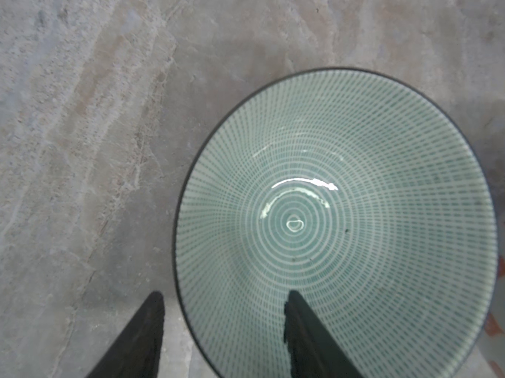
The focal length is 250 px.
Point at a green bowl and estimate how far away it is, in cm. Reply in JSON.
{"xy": [336, 226], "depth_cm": 13.0}
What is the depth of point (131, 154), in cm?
13.4
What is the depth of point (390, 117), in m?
0.09
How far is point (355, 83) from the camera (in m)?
0.09
